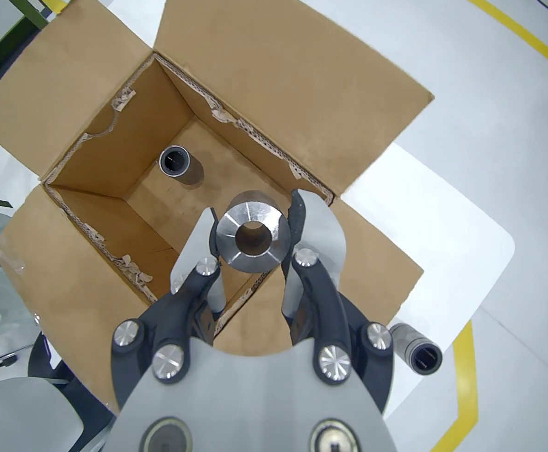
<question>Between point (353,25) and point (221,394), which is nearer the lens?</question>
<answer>Point (221,394) is in front.</answer>
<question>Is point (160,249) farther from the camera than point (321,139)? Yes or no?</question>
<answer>Yes</answer>
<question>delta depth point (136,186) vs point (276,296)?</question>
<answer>I'd say 6.1 inches.</answer>
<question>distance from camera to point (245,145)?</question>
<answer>Roughly 12.5 inches.</answer>
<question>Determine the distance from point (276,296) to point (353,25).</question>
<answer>It's about 56.4 inches.</answer>
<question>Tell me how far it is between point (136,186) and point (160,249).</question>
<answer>My estimate is 5.7 inches.</answer>
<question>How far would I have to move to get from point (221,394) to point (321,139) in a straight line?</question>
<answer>Roughly 8.7 inches.</answer>
